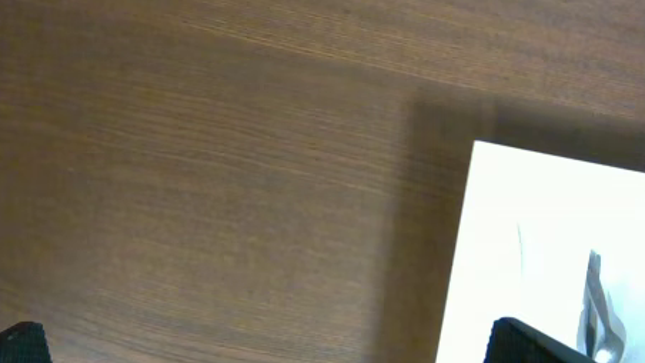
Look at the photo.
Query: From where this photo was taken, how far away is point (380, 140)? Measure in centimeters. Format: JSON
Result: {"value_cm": 39.1}
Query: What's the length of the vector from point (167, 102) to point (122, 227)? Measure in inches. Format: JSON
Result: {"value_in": 4.3}
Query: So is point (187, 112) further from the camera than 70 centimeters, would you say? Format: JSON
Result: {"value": false}
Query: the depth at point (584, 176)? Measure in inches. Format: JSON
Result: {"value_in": 14.2}
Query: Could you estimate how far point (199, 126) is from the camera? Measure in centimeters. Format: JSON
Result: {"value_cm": 37.5}
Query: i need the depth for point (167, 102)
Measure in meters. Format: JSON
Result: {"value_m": 0.373}
